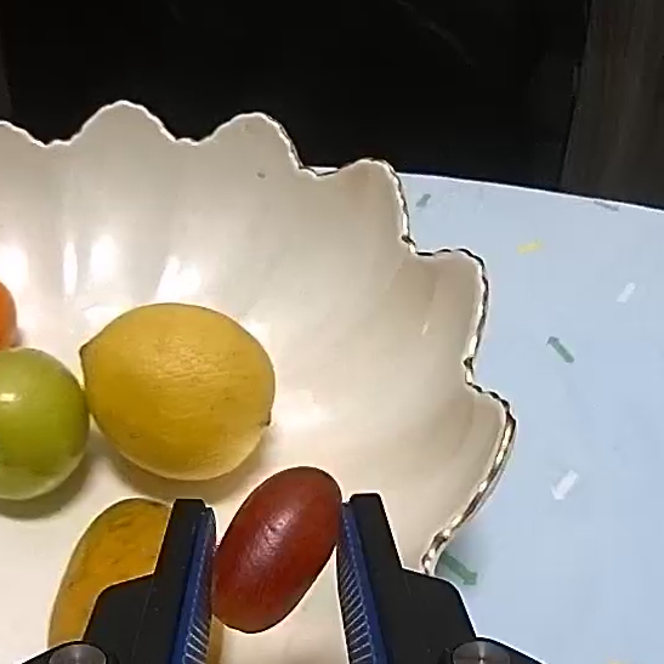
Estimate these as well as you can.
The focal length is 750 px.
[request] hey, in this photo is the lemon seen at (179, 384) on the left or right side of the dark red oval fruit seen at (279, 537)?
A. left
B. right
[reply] A.
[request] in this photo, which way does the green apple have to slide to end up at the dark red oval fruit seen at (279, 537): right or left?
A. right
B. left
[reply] A.
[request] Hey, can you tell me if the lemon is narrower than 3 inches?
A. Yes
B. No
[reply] A.
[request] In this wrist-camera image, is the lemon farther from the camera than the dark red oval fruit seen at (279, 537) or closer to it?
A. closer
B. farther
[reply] B.
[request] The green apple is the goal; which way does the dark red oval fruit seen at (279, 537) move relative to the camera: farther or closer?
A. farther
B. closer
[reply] A.
